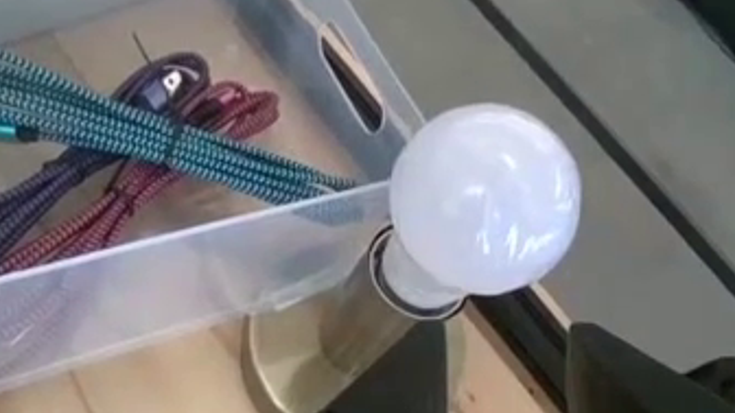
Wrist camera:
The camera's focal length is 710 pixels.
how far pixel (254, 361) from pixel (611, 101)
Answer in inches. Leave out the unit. 76.2
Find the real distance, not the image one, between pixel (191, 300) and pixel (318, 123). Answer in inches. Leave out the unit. 4.9
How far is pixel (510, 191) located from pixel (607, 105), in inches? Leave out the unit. 76.9
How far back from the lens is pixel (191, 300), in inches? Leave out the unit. 10.2
